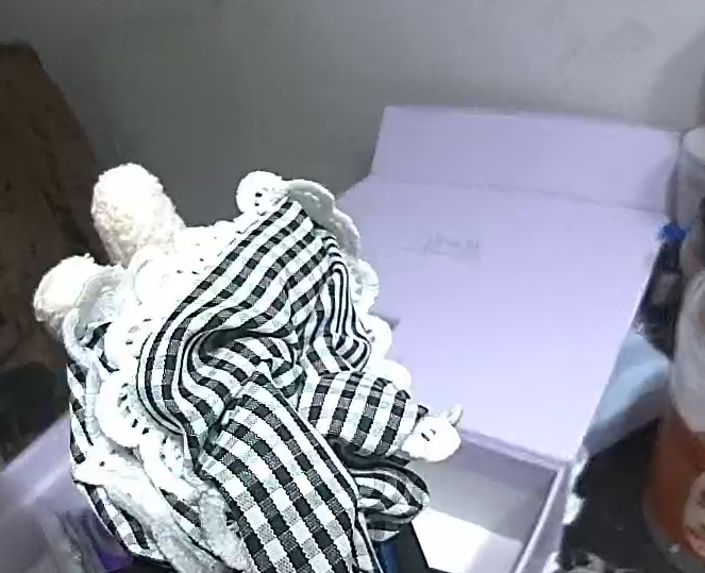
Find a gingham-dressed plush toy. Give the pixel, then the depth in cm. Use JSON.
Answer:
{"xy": [262, 425], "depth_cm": 9.2}

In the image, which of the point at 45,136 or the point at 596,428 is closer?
the point at 596,428

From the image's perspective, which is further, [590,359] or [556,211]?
[556,211]

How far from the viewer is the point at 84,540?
0.253m

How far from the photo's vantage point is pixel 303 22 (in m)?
0.541

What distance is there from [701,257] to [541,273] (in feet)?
0.290

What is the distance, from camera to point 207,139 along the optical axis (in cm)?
72.1

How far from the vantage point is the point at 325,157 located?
0.616 m

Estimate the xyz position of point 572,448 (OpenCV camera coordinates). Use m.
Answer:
(0.084, 0.059, 0.231)

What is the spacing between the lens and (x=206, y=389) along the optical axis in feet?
0.313

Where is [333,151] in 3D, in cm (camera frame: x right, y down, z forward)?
(-1.7, -12.7, 60.6)

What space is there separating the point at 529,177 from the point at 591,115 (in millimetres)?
64

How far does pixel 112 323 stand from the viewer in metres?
0.104

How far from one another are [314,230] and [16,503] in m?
0.240

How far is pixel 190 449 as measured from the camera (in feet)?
0.301

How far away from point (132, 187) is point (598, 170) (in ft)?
1.134

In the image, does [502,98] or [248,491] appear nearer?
[248,491]

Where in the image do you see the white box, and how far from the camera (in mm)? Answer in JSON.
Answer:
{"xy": [515, 521], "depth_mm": 255}

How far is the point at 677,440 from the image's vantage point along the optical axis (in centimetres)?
22.3
